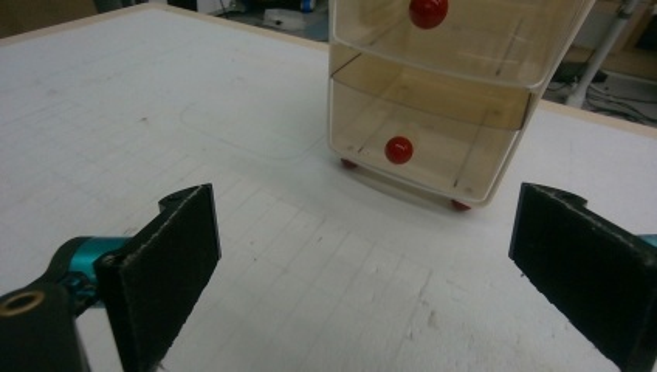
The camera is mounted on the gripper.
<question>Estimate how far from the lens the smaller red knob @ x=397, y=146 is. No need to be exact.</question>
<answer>20 cm.</answer>
